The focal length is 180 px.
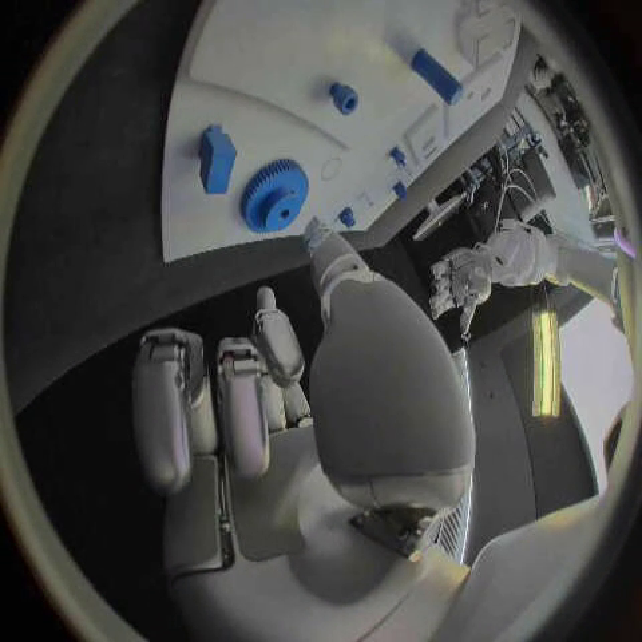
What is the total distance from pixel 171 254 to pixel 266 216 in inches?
3.33

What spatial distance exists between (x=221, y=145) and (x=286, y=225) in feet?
0.315

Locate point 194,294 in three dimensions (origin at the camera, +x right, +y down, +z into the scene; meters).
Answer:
(-0.153, -0.026, 0.198)

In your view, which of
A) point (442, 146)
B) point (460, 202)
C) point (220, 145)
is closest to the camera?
point (220, 145)

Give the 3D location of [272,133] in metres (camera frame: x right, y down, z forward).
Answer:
(-0.028, -0.098, 0.091)

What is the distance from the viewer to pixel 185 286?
0.558ft

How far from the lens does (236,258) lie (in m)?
0.201

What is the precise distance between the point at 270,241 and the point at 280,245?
24 mm

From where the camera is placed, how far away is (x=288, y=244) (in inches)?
10.03

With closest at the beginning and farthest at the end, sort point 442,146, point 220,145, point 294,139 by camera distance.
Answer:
point 220,145
point 294,139
point 442,146

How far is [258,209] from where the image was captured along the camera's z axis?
131 mm

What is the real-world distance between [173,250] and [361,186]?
0.751ft

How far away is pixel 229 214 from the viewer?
13.1cm

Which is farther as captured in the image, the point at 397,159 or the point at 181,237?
the point at 397,159

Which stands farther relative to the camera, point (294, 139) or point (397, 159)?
point (397, 159)

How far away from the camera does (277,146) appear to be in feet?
0.339

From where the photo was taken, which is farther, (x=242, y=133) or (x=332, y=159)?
(x=332, y=159)

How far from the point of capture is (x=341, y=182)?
186 mm

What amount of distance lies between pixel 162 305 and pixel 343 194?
24.5 cm

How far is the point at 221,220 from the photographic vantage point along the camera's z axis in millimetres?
129

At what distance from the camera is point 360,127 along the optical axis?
0.398 ft

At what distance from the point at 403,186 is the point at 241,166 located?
0.927 feet

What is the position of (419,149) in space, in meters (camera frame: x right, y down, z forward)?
(0.146, -0.194, 0.185)
